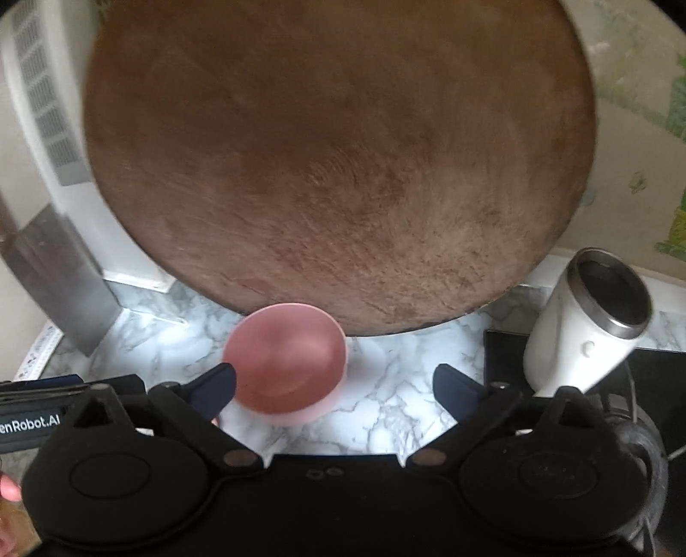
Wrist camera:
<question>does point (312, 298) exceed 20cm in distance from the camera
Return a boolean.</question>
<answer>true</answer>
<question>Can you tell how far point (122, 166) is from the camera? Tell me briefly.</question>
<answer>Maybe 19.4cm.</answer>
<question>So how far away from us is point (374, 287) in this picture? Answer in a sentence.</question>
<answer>The camera is 27.1cm from point (374, 287).</answer>
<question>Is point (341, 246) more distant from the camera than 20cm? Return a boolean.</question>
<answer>true</answer>
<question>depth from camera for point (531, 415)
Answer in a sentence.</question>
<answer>Its depth is about 7.6cm.</answer>
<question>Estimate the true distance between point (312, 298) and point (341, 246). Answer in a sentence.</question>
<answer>They're about 7.5cm apart.</answer>
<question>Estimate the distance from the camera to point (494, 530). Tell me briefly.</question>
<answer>Maybe 3.6cm.</answer>
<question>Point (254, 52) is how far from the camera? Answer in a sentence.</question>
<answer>I'd estimate 13.2cm.</answer>
